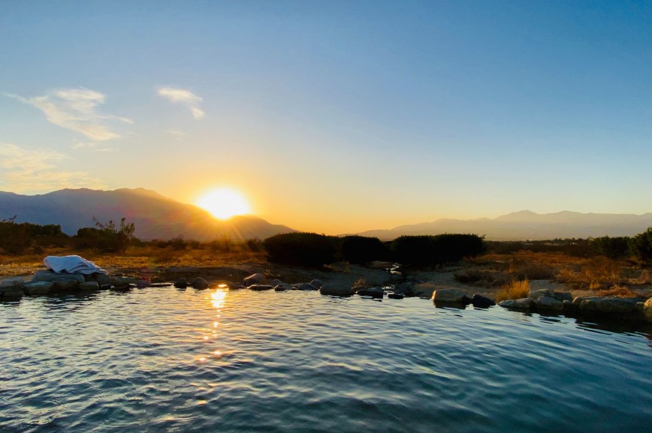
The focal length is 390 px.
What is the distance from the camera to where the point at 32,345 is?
25.8 feet

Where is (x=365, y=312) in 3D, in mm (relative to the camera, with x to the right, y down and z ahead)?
(1309, 3153, 12742)

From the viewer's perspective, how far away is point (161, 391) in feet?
18.5

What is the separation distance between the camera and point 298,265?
2709 centimetres

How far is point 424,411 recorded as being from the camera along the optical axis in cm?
519

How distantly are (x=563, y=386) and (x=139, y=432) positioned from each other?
6.29m

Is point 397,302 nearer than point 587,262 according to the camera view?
Yes

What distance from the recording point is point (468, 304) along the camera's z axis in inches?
599

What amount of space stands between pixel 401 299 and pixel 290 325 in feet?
24.2

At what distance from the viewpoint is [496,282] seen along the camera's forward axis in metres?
20.0

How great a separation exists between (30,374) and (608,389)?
9.31m

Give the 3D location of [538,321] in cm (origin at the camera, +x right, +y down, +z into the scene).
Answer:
(645, 320, 1178)

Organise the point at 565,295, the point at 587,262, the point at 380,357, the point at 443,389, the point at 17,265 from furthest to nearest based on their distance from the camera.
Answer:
the point at 587,262 > the point at 17,265 > the point at 565,295 > the point at 380,357 > the point at 443,389

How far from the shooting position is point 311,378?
6.30 metres

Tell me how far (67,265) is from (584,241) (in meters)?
68.0

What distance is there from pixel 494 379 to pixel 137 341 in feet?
23.2

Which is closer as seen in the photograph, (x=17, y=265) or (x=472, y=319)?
(x=472, y=319)

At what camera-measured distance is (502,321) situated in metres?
11.6

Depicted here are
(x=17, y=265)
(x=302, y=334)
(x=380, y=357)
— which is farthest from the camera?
(x=17, y=265)

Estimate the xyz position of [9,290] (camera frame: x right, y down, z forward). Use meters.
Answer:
(-11.76, 2.77, 14.45)

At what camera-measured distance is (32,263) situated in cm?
2338

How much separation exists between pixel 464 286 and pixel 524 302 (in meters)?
6.41

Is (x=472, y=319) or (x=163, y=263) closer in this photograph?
(x=472, y=319)
